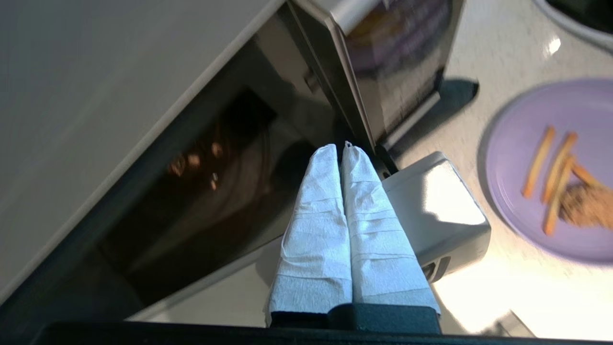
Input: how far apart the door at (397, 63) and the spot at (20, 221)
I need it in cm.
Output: 23.8 cm
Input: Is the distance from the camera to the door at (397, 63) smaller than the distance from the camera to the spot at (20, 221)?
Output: No
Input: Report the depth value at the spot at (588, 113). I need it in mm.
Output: 340 mm
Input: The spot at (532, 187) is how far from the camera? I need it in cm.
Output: 34.5 cm
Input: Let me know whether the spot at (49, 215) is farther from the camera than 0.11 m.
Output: Yes
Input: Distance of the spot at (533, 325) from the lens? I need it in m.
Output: 0.331 m
